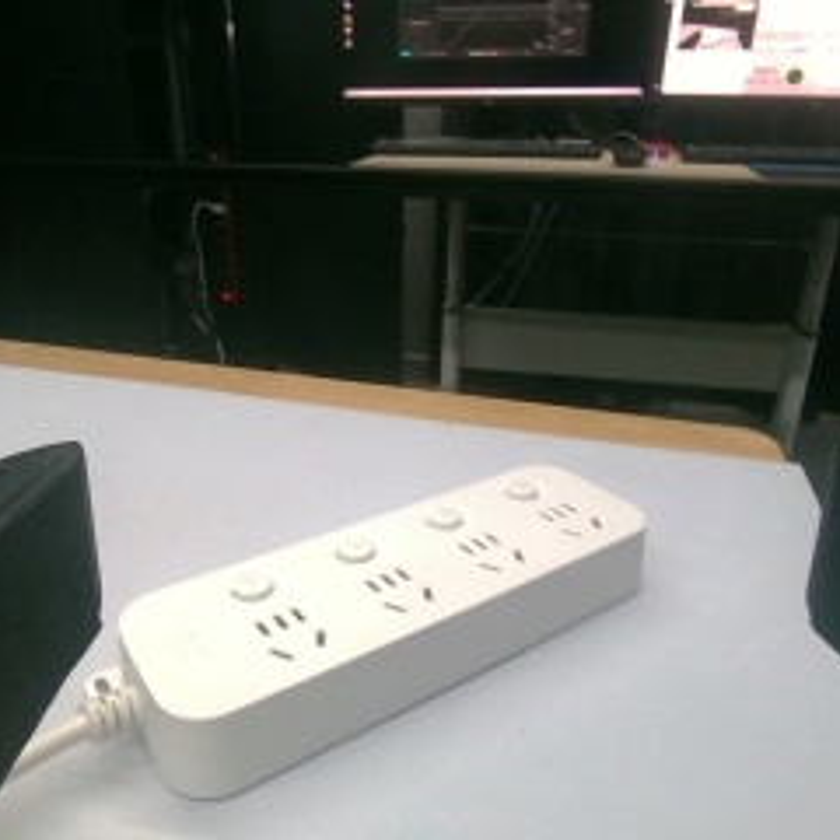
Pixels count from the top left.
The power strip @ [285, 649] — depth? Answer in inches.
about 9.3 in
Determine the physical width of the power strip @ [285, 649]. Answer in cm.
about 6.9 cm
